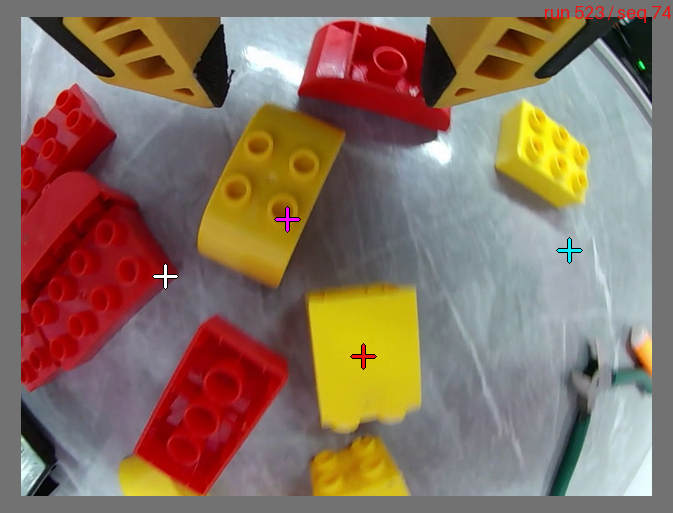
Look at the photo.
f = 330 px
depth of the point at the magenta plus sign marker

103 mm

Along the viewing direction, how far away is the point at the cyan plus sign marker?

138 mm

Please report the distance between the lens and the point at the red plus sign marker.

92 mm

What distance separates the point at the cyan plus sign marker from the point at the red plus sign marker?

128 mm

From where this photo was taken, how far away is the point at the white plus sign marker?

104 mm

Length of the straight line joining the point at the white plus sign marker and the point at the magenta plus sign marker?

47 mm

